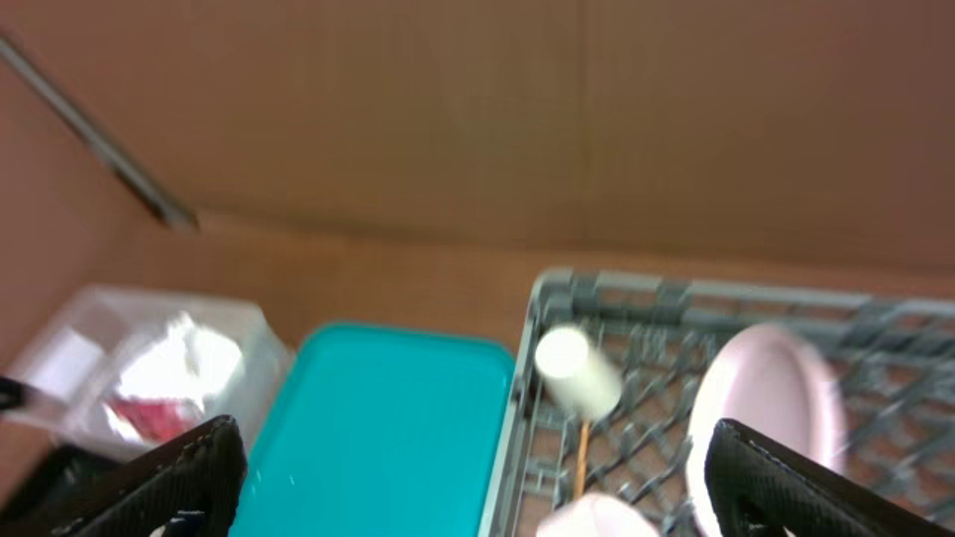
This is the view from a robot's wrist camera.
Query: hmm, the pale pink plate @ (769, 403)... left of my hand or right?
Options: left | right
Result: right
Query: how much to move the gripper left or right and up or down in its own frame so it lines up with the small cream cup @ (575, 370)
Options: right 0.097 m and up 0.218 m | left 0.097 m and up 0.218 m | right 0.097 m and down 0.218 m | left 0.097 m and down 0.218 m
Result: right 0.097 m and down 0.218 m
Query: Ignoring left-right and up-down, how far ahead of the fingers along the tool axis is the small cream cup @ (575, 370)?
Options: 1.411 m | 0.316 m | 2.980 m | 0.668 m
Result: 0.316 m
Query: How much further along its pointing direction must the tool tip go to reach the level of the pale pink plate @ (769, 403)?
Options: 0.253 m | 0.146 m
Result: 0.253 m
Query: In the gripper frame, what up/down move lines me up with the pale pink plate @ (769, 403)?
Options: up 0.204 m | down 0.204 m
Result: down 0.204 m
